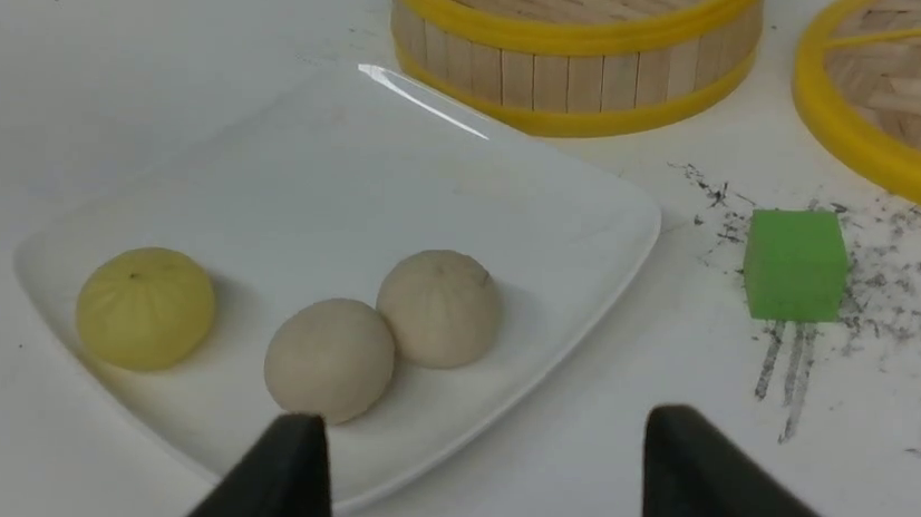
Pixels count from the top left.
### To bring the plate at pixel (368, 175) to the cube at pixel (794, 264), should the robot move it toward the left or the right side of the image?
right

### Does the width of the cube at pixel (794, 264) fall short of 2.1 cm? Reply YES or NO.
NO.

### On the screen, to get to the plate at pixel (368, 175), which vertical direction does the cube at pixel (794, 264) need to take?
up

